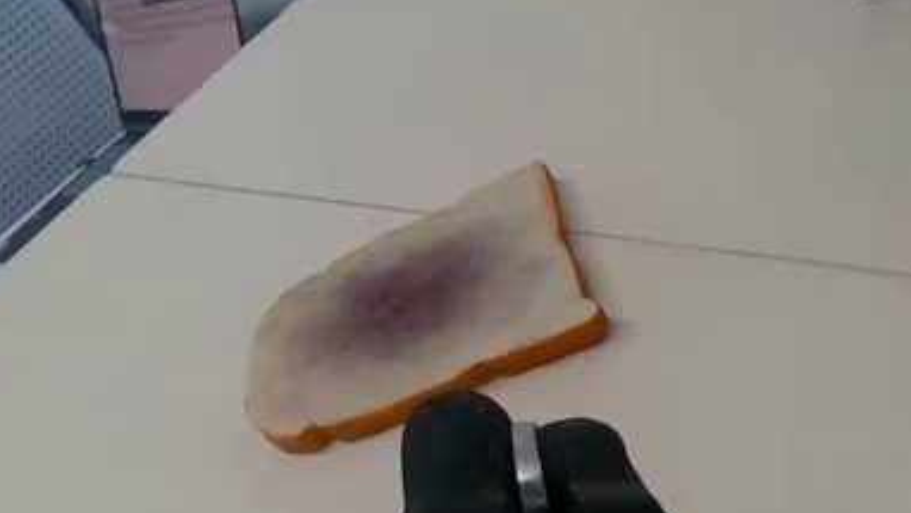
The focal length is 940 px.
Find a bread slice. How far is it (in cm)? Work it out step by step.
Position in the image: (461, 299)
Endpoints: (249, 382), (571, 250)
Span in the image = √((571 - 249)² + (382 - 250)²) = 348 px
True span ≈ 13.3 cm
Distance = focal length × true span / span in the image = 940 × 13.3 / 348 = 35.9 cm
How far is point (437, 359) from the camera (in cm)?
31.9
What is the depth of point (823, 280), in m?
0.276
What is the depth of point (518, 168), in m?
0.405
